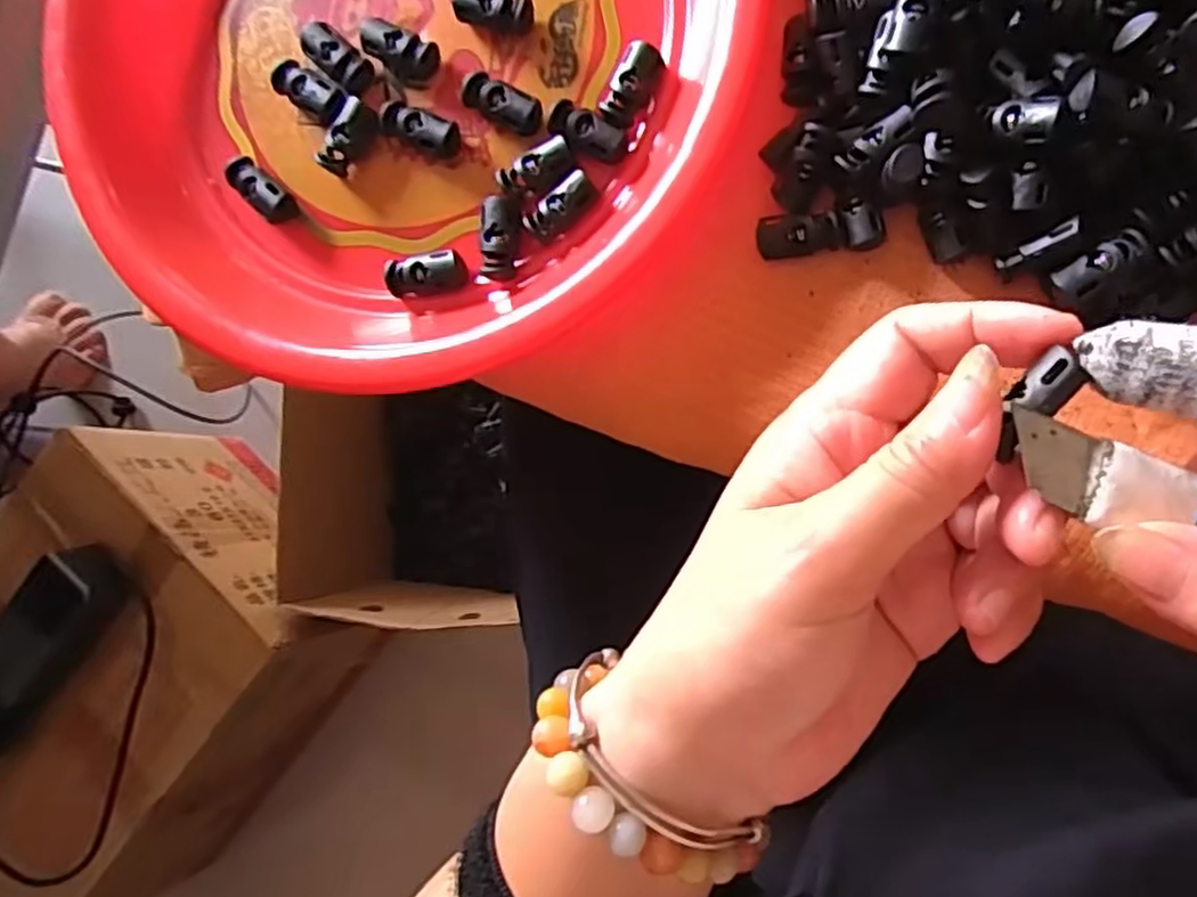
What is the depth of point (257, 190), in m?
0.290
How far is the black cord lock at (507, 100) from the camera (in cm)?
27.9
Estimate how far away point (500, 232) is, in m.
0.273
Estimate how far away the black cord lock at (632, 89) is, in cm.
27.4
